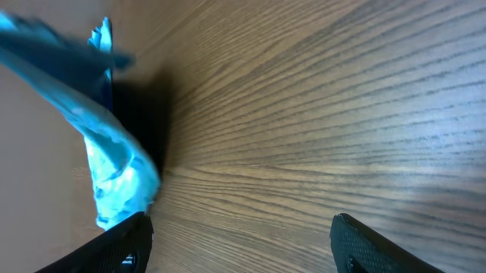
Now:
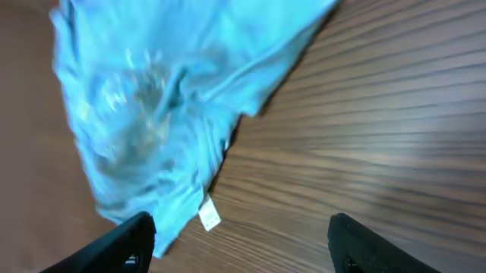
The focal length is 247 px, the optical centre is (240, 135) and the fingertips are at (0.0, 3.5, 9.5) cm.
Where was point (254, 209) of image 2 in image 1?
[243, 219]
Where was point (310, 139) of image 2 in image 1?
[283, 156]
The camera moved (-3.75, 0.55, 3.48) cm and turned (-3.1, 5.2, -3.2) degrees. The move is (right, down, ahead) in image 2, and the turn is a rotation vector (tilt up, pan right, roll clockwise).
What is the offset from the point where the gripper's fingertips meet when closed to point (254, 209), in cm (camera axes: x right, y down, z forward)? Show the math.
Match in image 1: (243, 219)
Lens distortion: small
With the camera's turn undone = (243, 219) rotated by (3.1, -5.2, 3.2) degrees = (216, 204)
Shift in x = 216 - 254 = -38 px
Pixels from centre = 216 - 240 = -24 px
Depth = (focal length * move right - pixels from centre * move ahead) / shift = (247 * (-3.75) - (-24) * 3.48) / (-38) = (-926.25 - (-83.52)) / (-38) = -842.73 / (-38) = 22.2 cm
Right of the camera = (x - centre x) * depth / focal length = (254 - 240) * 22.2 / 247 = 1.3 cm
Down from the camera = (y - centre y) * depth / focal length = (209 - 135) * 22.2 / 247 = 6.7 cm
From the fingertips = (right, down, depth) - fingertips = (1.3, 6.7, 22.2) - (0.0, 3.5, 9.5) = (1.3, 3.2, 12.7) cm
Between the fingers? no
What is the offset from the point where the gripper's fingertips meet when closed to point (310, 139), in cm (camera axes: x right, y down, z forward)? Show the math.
Match in image 1: (283, 156)
Lens distortion: small
With the camera's turn undone = (283, 156) rotated by (3.1, -5.2, 3.2) degrees = (259, 144)
Shift in x = 259 - 310 = -51 px
Pixels from centre = 259 - 240 = 19 px
Depth = (focal length * move right - pixels from centre * move ahead) / shift = (247 * (-3.75) - 19 * 3.48) / (-51) = (-926.25 - 66.12) / (-51) = -992.37 / (-51) = 19.5 cm
Right of the camera = (x - centre x) * depth / focal length = (310 - 240) * 19.5 / 247 = 5.5 cm
Down from the camera = (y - centre y) * depth / focal length = (139 - 135) * 19.5 / 247 = 0.3 cm
From the fingertips = (right, down, depth) - fingertips = (5.5, 0.3, 19.5) - (0.0, 3.5, 9.5) = (5.5, -3.2, 10.0) cm
Between the fingers? no
